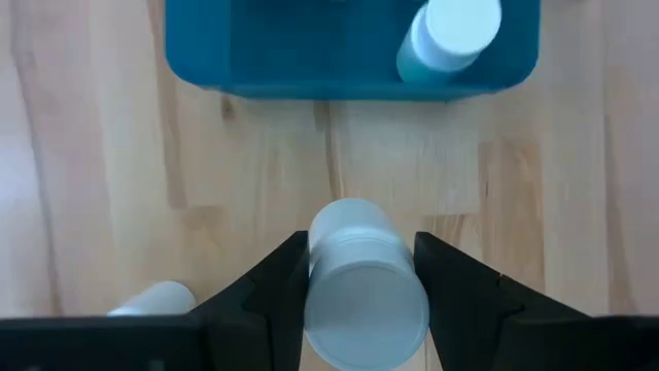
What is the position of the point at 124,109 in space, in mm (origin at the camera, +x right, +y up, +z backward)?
(-148, 56, -235)

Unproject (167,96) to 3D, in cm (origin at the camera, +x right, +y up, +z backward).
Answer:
(-11.6, 6.5, -23.3)

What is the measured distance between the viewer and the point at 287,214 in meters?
0.236

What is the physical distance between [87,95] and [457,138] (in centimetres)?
26.3

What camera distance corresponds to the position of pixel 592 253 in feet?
0.761

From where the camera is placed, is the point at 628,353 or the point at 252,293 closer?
the point at 628,353

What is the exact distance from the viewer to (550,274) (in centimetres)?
23.4

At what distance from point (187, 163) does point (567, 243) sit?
274 mm

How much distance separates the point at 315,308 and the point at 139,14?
0.246 m

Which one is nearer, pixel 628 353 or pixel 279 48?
pixel 628 353

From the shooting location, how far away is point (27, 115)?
0.237 meters

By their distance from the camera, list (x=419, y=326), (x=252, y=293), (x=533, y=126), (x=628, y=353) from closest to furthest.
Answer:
(x=628, y=353) → (x=252, y=293) → (x=419, y=326) → (x=533, y=126)

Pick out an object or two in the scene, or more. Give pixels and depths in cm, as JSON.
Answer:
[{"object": "pill bottle", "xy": [362, 276], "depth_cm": 8.9}, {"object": "basket", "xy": [258, 62], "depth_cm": 23.0}]

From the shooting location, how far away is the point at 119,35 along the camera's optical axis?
0.760 ft

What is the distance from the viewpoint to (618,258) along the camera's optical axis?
0.760 ft

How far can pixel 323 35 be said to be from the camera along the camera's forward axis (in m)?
0.228

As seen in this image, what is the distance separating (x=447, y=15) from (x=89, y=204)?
0.859 ft

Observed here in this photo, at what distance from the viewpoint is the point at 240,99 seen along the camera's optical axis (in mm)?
232
